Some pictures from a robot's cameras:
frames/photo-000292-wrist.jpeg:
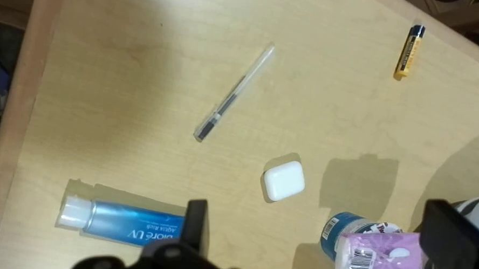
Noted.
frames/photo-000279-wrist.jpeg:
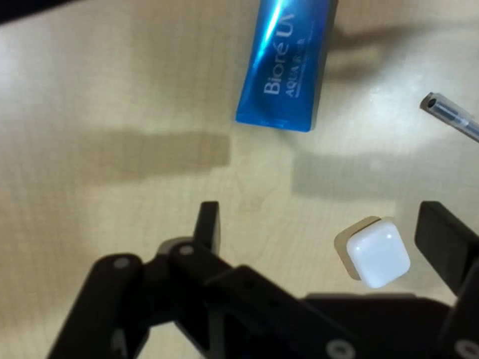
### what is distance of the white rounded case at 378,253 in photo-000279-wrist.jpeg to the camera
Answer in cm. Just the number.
29.5

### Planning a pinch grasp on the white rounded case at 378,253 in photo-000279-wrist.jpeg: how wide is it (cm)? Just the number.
4.3

